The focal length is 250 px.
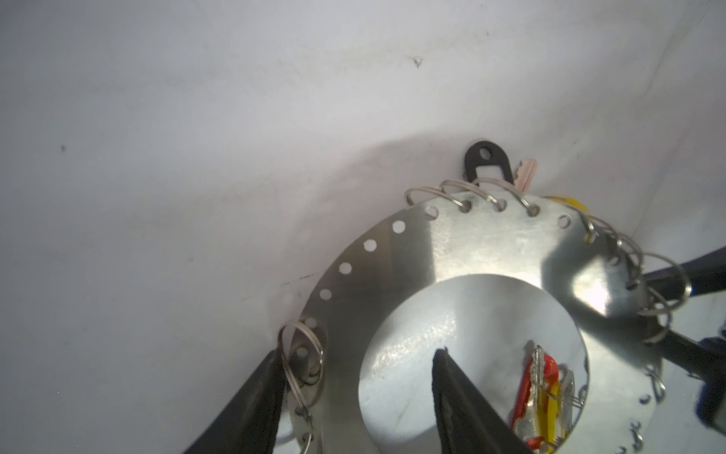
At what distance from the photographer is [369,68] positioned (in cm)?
10.5

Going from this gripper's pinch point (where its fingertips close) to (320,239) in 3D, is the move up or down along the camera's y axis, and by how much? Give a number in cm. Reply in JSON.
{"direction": "up", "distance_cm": 4.4}

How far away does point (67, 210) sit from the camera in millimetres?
77

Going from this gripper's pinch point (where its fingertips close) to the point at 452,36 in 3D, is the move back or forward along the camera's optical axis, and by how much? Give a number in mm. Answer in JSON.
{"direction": "forward", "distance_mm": 23}

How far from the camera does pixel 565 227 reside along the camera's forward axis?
0.349 feet

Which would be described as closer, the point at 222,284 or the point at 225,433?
the point at 225,433

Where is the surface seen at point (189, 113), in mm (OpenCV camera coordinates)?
(-57, -34, 86)

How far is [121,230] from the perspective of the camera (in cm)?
8.1

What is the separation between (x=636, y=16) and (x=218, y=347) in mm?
284

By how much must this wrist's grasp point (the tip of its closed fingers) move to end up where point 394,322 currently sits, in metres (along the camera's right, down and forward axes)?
(0.016, -0.010, 0.015)

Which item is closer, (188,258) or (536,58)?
(188,258)

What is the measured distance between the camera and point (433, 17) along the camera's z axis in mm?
114

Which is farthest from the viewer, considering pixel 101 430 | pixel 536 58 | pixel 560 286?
pixel 536 58

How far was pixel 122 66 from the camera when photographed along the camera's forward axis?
81mm

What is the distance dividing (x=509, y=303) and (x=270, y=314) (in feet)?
0.326

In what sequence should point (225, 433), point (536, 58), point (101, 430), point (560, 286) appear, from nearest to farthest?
point (225, 433), point (101, 430), point (560, 286), point (536, 58)

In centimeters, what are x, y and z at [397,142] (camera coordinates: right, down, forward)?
(1.7, -3.1, 10.9)

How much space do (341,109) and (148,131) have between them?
0.066 meters

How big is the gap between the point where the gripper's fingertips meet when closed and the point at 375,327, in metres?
0.015

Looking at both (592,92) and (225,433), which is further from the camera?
(592,92)

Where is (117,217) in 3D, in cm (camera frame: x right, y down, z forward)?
(-7.7, -0.1, 8.1)

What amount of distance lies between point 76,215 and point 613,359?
0.668 ft

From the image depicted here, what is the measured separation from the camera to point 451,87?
4.61 inches

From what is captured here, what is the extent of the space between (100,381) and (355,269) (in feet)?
0.289

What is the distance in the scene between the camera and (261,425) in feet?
0.242

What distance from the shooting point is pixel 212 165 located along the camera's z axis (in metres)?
0.088
